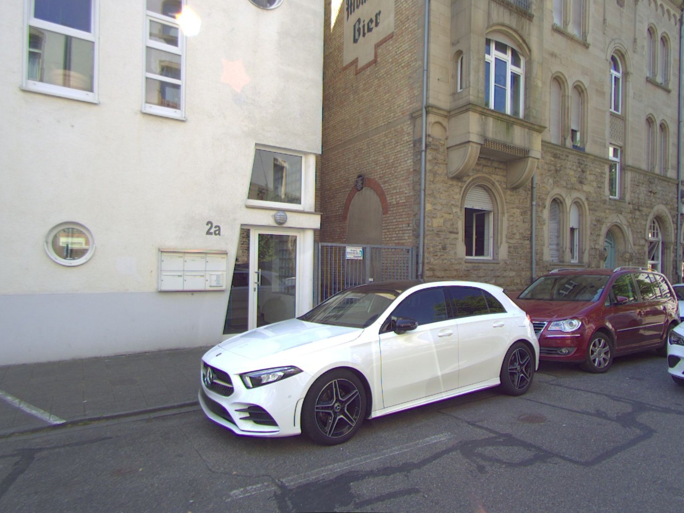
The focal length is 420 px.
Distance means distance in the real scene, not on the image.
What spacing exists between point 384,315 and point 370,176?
887cm

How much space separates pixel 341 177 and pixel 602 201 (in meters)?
9.81

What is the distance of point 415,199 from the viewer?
10939 mm

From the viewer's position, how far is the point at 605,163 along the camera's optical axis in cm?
1765

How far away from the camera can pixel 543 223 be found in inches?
532

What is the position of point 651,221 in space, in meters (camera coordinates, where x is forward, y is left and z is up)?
(18.51, -13.72, 1.51)

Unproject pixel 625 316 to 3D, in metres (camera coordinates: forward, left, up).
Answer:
(6.93, -4.71, -0.96)

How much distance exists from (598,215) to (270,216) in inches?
507

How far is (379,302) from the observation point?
4351mm

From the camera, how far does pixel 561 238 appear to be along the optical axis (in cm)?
1414

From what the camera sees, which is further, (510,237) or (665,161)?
(665,161)

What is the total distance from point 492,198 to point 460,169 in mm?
2036

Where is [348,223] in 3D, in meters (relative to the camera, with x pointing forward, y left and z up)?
(13.61, -0.20, 1.03)

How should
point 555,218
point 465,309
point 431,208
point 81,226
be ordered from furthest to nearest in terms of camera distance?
point 555,218 > point 431,208 > point 81,226 > point 465,309

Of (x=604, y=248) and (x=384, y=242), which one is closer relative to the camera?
(x=384, y=242)

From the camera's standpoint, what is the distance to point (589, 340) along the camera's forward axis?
6.25 metres

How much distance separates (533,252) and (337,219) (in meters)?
6.39

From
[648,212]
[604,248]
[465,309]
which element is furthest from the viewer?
[648,212]

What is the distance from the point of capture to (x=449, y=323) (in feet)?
15.3

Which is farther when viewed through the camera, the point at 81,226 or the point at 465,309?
the point at 81,226

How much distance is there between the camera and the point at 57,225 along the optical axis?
665 cm

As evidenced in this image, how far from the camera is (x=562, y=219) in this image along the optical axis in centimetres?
1418

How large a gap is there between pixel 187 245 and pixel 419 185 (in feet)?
19.2
